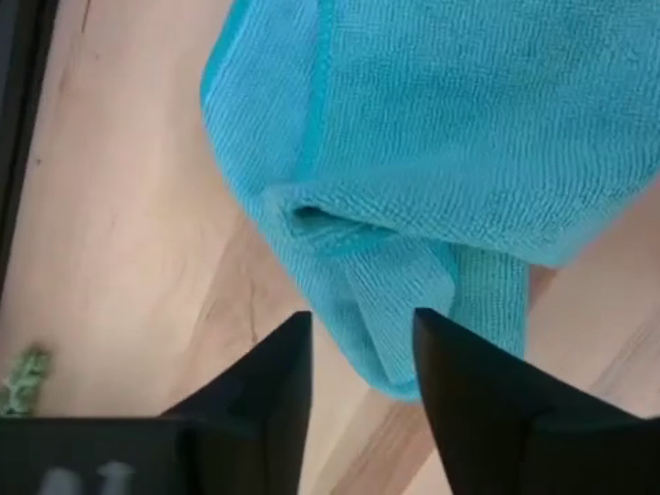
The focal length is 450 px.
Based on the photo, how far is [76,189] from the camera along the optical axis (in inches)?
7.58

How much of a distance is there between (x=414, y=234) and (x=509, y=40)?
0.242 feet

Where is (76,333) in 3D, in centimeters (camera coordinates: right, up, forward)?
(-12.7, -4.3, 21.7)

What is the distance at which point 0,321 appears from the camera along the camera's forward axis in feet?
0.717

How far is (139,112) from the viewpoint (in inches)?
7.07

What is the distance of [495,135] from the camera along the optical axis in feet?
0.506

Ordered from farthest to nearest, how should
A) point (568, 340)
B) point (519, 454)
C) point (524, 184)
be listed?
point (568, 340) → point (524, 184) → point (519, 454)

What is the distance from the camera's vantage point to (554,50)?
0.492ft

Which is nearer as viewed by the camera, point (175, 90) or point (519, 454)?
point (519, 454)

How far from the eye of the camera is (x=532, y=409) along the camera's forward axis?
0.060 m

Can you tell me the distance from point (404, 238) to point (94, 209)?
0.138 metres

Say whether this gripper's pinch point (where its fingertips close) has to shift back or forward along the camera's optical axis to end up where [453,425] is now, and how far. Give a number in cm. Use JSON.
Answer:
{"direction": "back", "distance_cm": 2.9}

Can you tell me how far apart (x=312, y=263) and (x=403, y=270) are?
3.2 cm

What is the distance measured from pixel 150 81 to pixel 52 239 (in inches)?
3.48

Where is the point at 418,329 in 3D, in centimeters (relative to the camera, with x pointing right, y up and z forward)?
(1.9, -1.8, 9.8)

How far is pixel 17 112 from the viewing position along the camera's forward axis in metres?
0.177

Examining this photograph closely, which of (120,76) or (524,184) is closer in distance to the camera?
(524,184)

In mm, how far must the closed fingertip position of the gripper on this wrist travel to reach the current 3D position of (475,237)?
56

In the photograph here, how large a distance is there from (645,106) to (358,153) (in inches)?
3.64

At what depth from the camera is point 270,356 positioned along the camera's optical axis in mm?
78

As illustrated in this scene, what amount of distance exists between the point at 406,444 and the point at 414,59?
17.6 centimetres

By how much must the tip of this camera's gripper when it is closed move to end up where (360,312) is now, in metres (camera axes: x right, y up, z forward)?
(0.004, -0.004, 0.055)

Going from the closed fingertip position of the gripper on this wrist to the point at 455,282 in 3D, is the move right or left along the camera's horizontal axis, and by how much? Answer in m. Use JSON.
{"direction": "right", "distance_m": 0.039}

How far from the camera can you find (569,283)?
7.37 inches

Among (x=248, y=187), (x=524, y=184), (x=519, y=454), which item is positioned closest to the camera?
(x=519, y=454)

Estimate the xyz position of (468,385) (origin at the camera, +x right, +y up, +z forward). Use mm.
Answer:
(23, -23, 74)

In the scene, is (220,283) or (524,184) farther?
(220,283)
